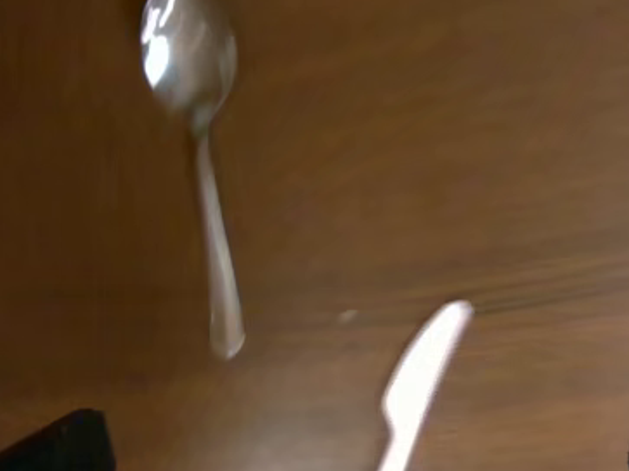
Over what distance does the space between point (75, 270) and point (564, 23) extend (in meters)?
0.285

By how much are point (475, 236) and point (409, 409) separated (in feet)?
0.335

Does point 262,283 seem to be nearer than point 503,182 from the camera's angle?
No

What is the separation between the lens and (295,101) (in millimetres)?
283

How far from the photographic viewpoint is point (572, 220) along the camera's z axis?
0.869ft

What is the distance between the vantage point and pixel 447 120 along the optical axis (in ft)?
0.881

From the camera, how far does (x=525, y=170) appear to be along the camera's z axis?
0.265 meters

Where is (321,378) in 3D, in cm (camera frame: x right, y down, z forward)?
(0.5, 7.9, 31.1)

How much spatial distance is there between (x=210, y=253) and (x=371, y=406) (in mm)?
121

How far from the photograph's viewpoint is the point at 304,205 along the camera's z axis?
0.293 meters

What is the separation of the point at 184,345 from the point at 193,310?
0.022m

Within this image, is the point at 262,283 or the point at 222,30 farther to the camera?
the point at 262,283

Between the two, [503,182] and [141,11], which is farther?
[141,11]

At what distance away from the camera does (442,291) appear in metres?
0.286

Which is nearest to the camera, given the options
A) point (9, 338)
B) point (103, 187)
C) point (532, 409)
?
point (532, 409)

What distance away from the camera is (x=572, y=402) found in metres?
0.283

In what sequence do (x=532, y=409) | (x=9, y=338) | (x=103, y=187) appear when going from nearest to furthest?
(x=532, y=409), (x=103, y=187), (x=9, y=338)

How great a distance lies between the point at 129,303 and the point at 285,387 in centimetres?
9.9

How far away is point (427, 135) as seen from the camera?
27.2 centimetres

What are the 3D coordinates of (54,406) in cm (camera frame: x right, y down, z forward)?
(-15.3, 10.2, 35.1)

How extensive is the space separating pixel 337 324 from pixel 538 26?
17.9 centimetres

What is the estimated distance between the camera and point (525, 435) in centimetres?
29.2

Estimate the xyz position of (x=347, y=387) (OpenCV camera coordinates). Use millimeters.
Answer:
(19, 83, 308)
